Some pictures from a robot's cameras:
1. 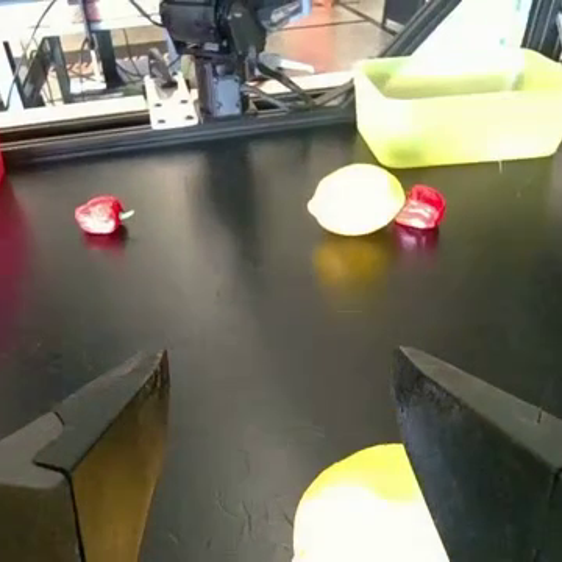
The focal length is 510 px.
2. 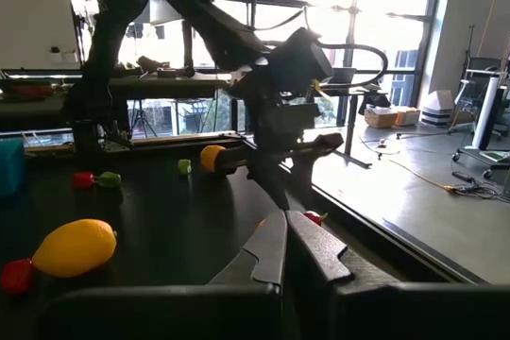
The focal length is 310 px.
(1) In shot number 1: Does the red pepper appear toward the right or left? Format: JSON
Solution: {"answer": "left"}
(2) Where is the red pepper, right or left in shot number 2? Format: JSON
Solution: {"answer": "left"}
